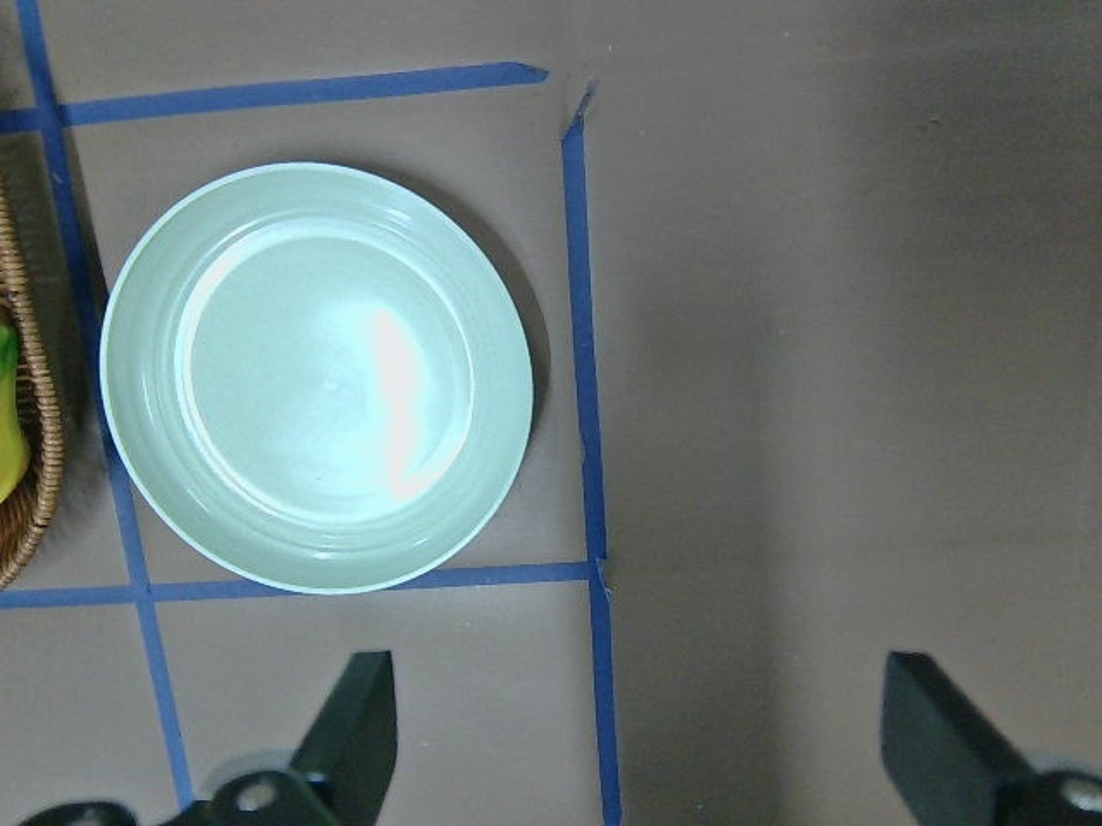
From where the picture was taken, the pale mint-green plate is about 387 mm away.
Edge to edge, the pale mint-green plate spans 199 mm.
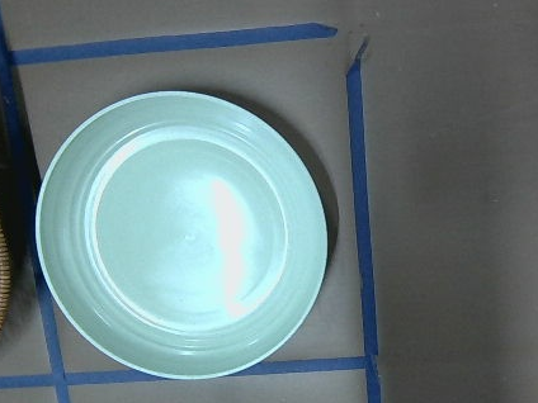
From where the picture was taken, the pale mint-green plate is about 420 mm away.
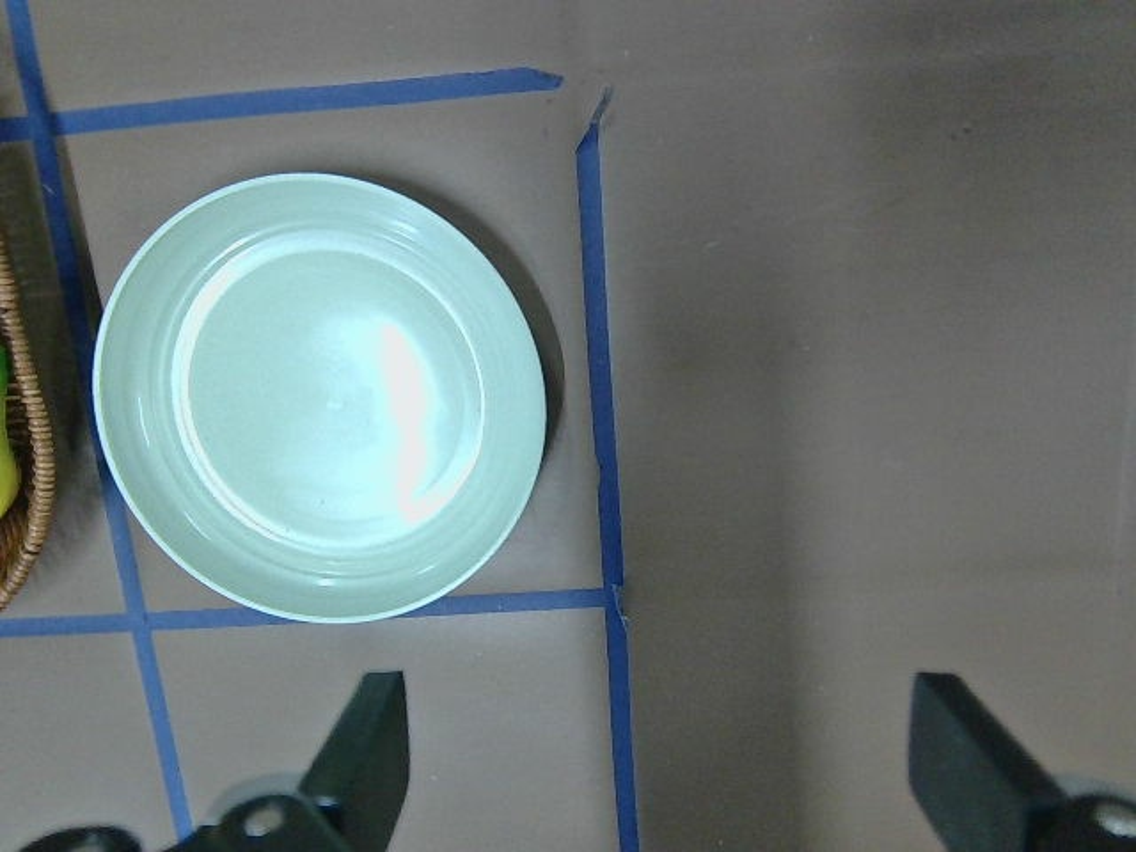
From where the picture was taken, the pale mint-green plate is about 382 mm away.
